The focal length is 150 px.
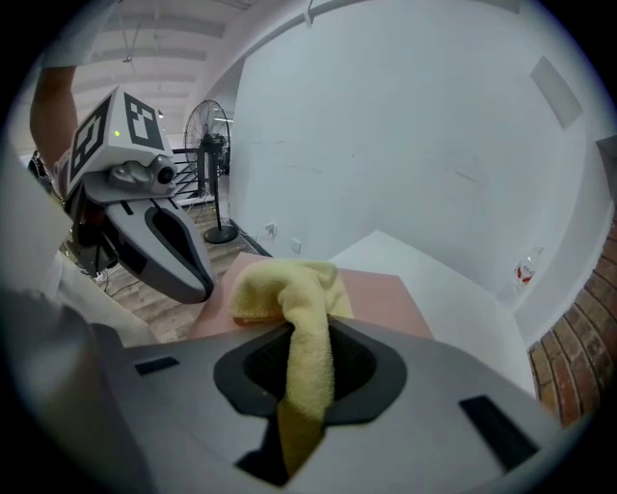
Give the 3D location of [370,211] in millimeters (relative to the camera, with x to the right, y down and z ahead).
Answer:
(272, -155, 636)

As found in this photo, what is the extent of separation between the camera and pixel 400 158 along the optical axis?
48.5 cm

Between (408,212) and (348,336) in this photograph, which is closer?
(348,336)

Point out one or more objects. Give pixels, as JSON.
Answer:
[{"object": "cloth", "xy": [290, 290]}]

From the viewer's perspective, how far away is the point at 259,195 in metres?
1.210

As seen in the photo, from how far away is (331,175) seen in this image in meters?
0.719

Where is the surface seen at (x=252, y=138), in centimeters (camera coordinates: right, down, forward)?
(-54.0, -97.4, 110.3)

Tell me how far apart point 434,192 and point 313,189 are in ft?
1.975

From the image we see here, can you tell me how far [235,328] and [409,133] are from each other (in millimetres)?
755

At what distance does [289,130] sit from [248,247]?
3.975ft

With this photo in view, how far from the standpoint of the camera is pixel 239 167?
136.0 cm

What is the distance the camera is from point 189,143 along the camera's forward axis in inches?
75.34

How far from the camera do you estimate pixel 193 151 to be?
77.23 inches

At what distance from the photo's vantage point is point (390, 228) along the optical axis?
592mm

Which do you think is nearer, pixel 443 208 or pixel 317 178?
pixel 443 208

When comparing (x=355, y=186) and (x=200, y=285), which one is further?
(x=355, y=186)

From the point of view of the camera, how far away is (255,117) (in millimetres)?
999

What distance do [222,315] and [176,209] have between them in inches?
4.81
